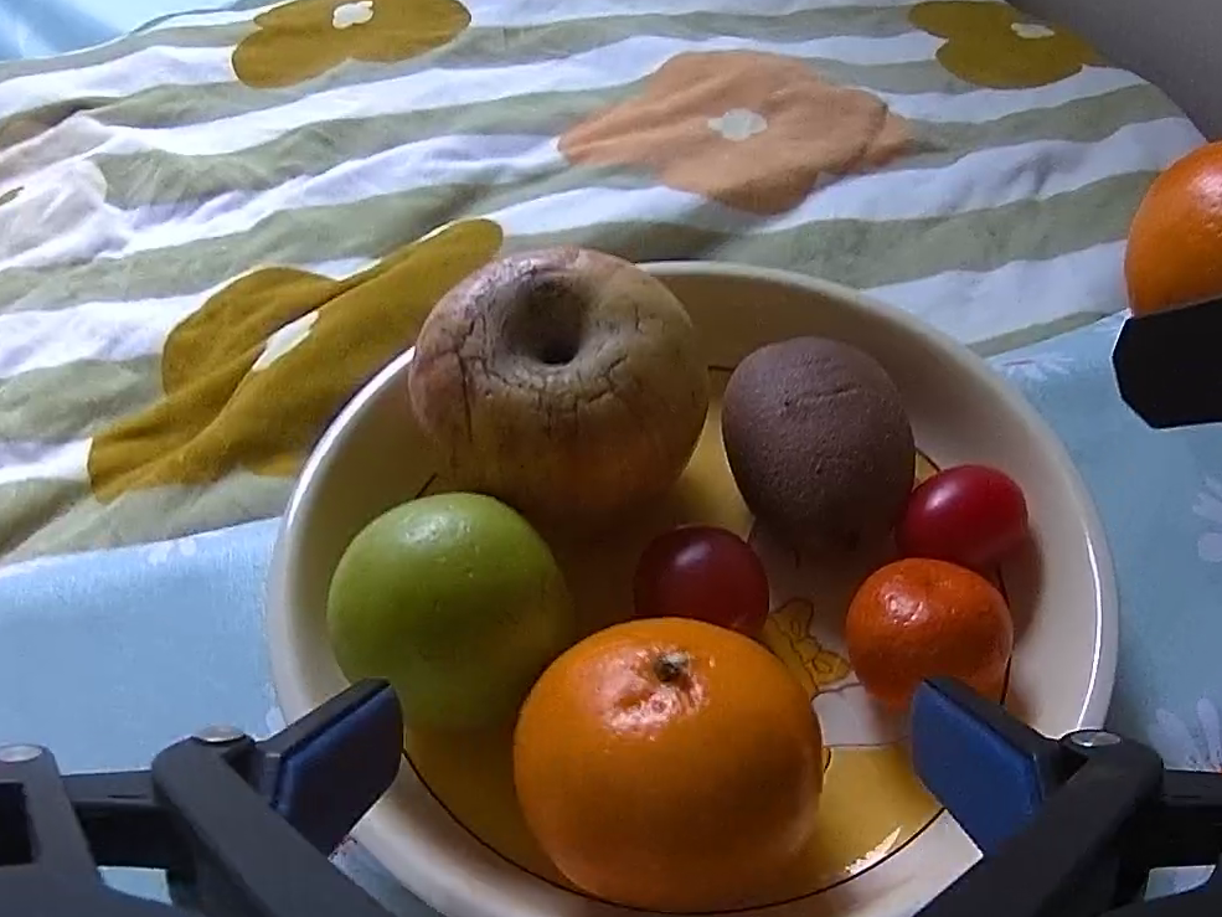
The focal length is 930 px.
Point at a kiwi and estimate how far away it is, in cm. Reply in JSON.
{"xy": [818, 431], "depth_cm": 22.5}
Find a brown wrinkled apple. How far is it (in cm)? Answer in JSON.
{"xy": [556, 375], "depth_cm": 20.5}
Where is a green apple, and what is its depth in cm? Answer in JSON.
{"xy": [445, 598], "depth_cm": 18.1}
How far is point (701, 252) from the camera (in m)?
0.621
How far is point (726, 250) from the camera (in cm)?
62.4
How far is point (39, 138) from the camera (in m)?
0.761
